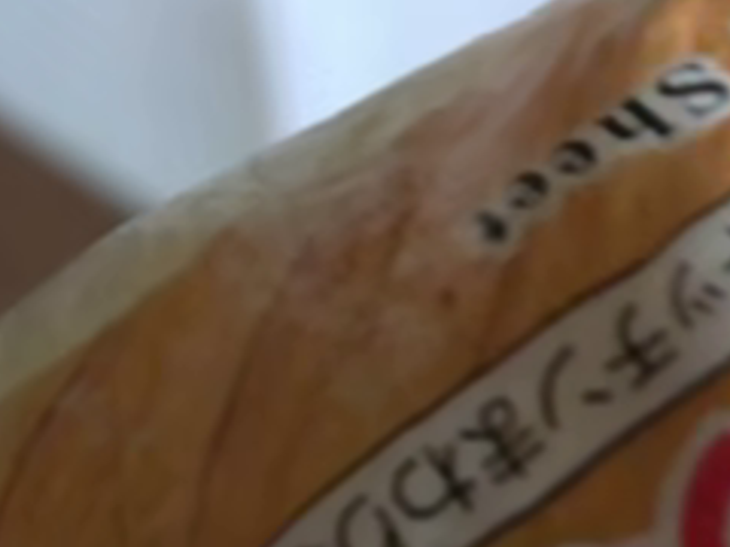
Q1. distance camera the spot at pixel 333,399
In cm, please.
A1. Approximately 7.7 cm.

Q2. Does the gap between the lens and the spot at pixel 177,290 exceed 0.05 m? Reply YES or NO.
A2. YES.

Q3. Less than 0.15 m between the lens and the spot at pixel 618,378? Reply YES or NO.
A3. YES.

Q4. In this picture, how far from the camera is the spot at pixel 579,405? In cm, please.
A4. Approximately 6.9 cm.

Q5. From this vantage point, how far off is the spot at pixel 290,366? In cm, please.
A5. Approximately 8.0 cm.

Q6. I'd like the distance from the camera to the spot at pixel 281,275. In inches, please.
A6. Approximately 3.4 in.

